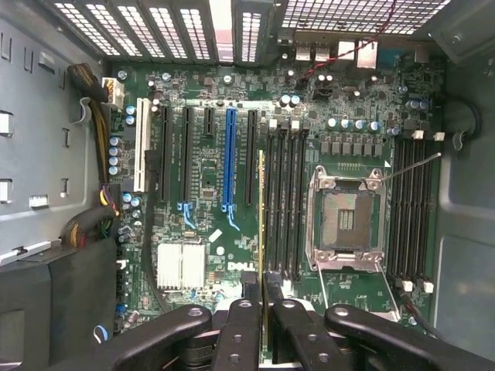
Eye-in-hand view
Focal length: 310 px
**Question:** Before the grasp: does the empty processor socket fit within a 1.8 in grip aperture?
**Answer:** No

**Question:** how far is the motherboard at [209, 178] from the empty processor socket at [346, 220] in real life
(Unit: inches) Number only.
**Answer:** 5.5

